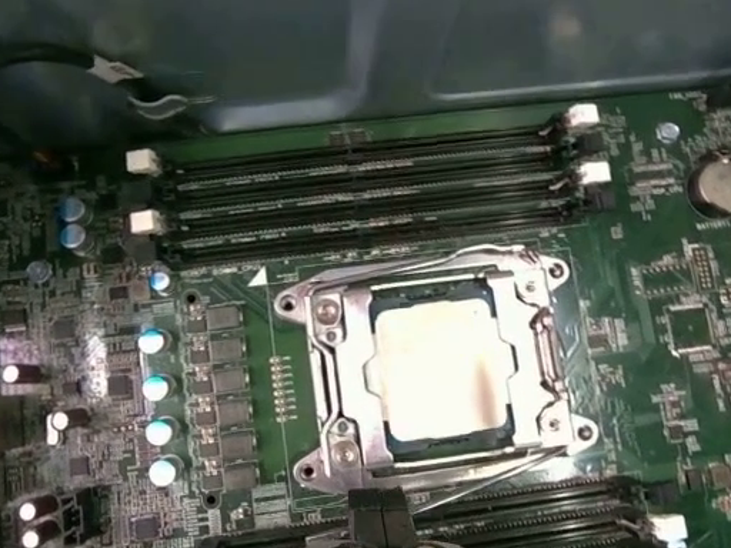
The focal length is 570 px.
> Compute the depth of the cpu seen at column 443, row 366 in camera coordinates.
18.4 centimetres
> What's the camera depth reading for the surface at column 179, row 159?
19.5 centimetres
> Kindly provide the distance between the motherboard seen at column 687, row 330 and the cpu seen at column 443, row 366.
9.1 centimetres
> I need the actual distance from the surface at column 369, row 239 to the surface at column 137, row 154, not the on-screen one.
7.9 centimetres
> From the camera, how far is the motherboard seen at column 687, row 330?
20.3 centimetres
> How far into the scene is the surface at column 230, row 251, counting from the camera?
19.0 centimetres
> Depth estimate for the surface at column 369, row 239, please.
19.5 centimetres
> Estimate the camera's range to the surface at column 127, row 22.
14.0 centimetres
